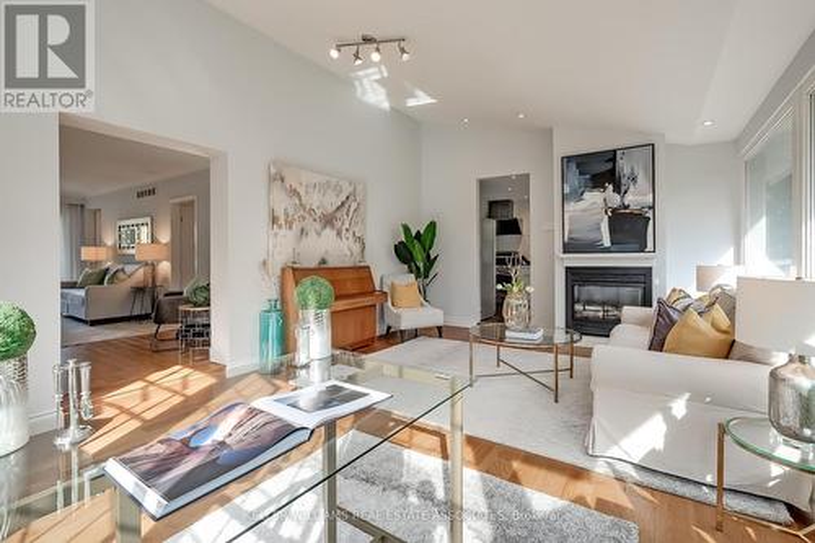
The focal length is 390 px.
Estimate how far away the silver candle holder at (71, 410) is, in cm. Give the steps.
Edge pixels: (74, 359), (72, 447)
True size ~ 26.6 cm
Size in pixels = sqrt((74 - 72)**2 + (447 - 359)**2) = 88 px
Distance from the camera = focal length * true size / size in pixels = 390 * 26.6 / 88 = 117.9 cm
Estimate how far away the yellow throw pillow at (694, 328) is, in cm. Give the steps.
Edge pixels: (664, 340), (734, 340)
True size ~ 36.5 cm
Size in pixels = 734 - 664 = 70 px
Distance from the camera = focal length * true size / size in pixels = 390 * 36.5 / 70 = 203.4 cm
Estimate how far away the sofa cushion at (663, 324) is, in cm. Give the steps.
Edge pixels: (671, 304), (649, 349)
True size ~ 29.8 cm
Size in pixels = sqrt((671 - 649)**2 + (349 - 304)**2) = 50 px
Distance from the camera = focal length * true size / size in pixels = 390 * 29.8 / 50 = 232.4 cm
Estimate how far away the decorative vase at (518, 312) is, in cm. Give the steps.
Edge pixels: (516, 290), (516, 329)
True size ~ 33.5 cm
Size in pixels = 329 - 290 = 39 px
Distance from the camera = focal length * true size / size in pixels = 390 * 33.5 / 39 = 335.0 cm
